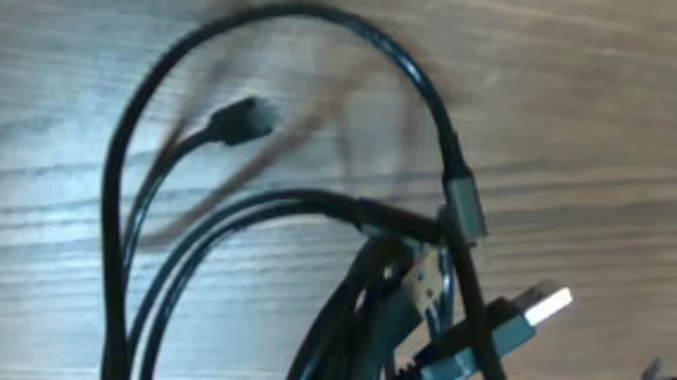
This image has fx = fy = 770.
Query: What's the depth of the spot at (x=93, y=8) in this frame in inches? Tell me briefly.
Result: Close to 9 inches.
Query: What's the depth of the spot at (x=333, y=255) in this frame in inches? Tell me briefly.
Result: Close to 12 inches.
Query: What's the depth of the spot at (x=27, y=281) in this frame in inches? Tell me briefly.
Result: Close to 11 inches.
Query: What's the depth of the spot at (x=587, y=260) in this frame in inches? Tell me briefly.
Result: Close to 13 inches.
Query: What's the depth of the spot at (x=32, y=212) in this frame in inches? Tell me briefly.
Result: Close to 11 inches.
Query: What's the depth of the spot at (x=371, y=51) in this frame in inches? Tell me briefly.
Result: Close to 10 inches.
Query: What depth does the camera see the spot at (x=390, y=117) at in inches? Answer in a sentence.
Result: Its depth is about 11 inches.
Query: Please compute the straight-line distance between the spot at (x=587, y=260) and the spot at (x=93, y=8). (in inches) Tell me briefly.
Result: Somewhere around 9 inches.
